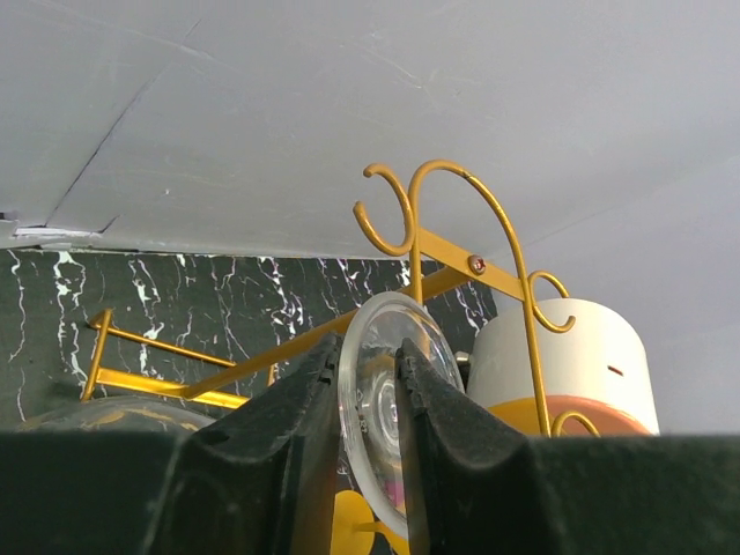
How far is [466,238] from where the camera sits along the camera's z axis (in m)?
0.803

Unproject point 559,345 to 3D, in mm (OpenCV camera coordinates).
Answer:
(232, 83, 609)

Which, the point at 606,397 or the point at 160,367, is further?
the point at 606,397

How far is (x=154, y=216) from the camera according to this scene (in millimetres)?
443

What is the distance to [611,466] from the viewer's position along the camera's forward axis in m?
0.032

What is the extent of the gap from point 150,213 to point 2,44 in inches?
8.11

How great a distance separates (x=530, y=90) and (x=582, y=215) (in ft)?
1.638

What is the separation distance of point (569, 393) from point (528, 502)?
1.877 feet

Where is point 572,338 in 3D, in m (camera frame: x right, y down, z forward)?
(0.250, 0.075, 0.611)

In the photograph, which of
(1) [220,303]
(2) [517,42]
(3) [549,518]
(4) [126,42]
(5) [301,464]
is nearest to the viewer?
(3) [549,518]

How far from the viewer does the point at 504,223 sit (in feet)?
0.831

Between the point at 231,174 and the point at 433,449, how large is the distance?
0.384 metres

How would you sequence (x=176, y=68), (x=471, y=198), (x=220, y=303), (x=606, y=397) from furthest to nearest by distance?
(x=471, y=198) → (x=606, y=397) → (x=220, y=303) → (x=176, y=68)

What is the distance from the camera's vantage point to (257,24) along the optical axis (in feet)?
0.904

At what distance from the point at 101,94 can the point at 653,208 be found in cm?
82.3

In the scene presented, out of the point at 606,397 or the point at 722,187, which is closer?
the point at 606,397

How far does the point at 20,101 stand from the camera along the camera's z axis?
27.5 cm

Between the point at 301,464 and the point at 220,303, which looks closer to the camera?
the point at 301,464

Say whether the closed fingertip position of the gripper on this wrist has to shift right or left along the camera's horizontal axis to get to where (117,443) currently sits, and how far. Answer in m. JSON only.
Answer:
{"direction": "left", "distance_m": 0.016}

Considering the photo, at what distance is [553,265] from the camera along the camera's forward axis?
933 millimetres

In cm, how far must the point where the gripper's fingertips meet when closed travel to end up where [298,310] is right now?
44.6

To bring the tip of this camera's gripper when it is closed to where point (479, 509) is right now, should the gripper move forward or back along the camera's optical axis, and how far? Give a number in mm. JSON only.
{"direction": "back", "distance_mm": 102}

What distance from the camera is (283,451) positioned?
64 millimetres

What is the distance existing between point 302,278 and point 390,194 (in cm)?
15.0

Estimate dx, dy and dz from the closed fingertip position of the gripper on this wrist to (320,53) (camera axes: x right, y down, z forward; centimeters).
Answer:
(-3.0, -15.8, 16.2)

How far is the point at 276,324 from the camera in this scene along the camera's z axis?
1.820ft

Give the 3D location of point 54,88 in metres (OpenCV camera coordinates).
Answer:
(-0.173, -0.104, 0.275)
